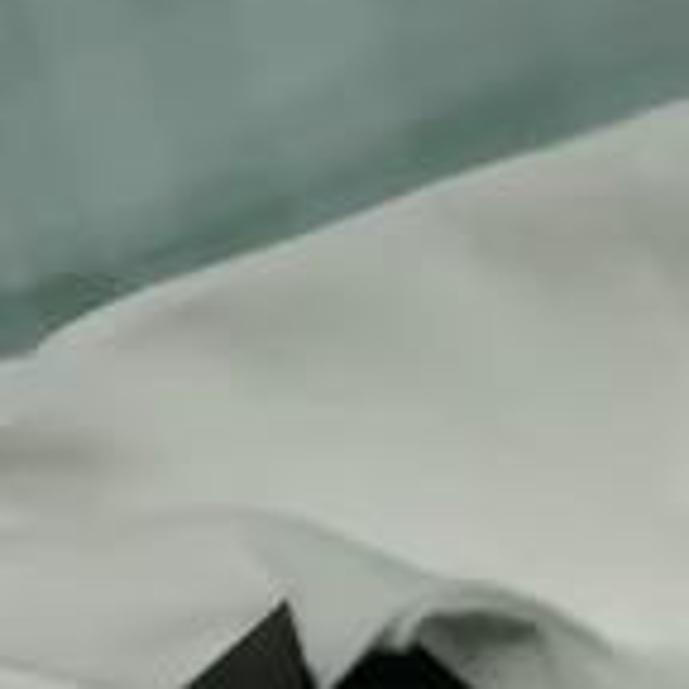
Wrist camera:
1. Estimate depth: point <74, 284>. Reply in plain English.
Its depth is about 335mm.
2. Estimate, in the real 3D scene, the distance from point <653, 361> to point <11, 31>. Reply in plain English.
approx 209mm
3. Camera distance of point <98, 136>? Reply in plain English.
Roughly 307mm.
